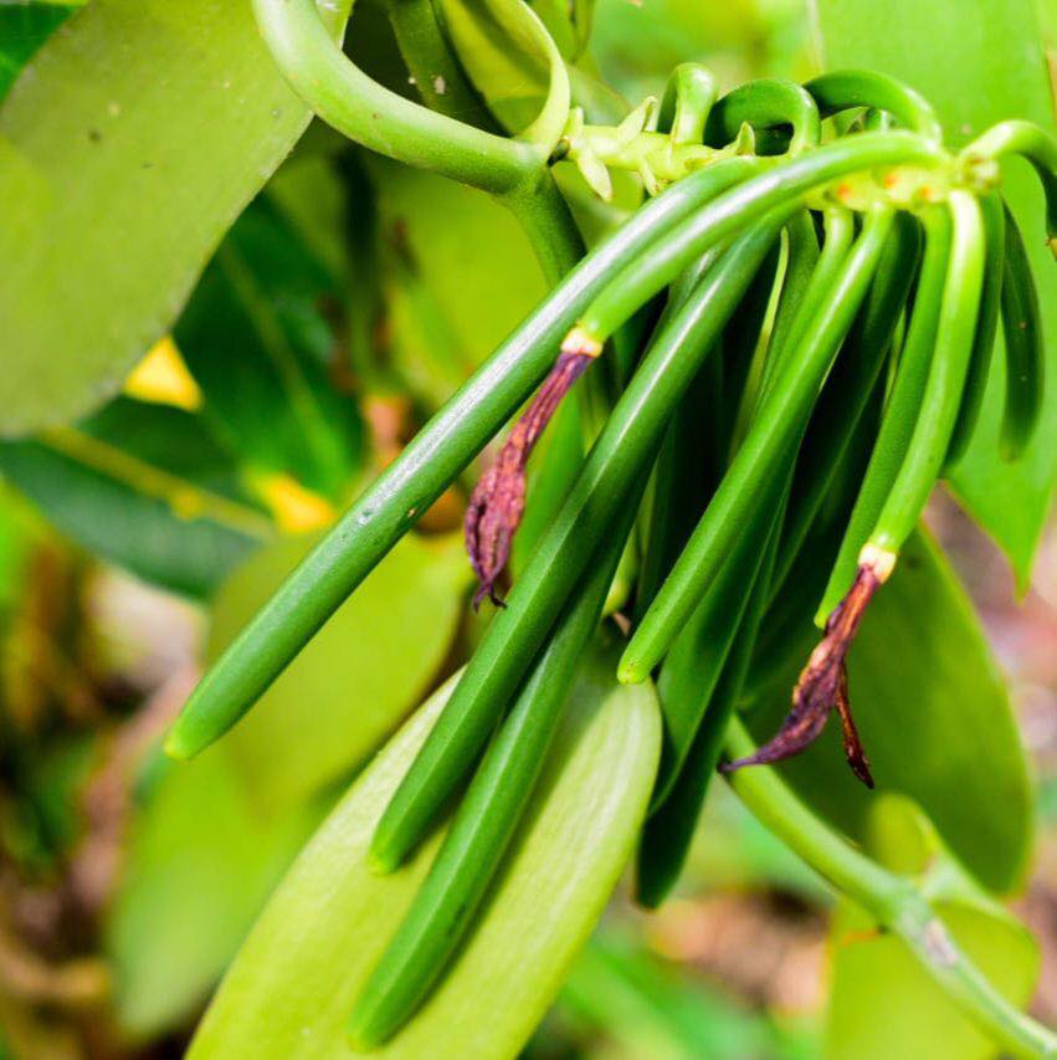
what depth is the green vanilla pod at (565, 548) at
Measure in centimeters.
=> 34.9 centimeters
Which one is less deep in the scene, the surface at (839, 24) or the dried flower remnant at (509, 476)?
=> The dried flower remnant at (509, 476)
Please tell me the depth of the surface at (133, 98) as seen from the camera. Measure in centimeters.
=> 40.7 centimeters
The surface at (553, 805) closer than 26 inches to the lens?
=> Yes
